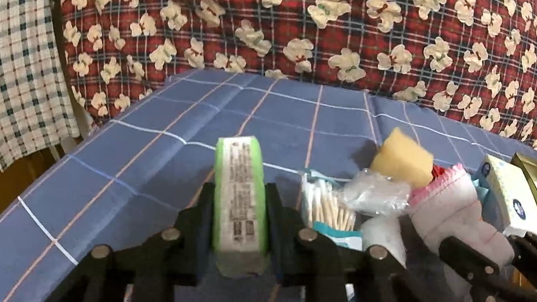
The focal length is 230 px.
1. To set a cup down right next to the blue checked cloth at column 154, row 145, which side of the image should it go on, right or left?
left
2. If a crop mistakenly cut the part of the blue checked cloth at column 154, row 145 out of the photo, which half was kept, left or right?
right
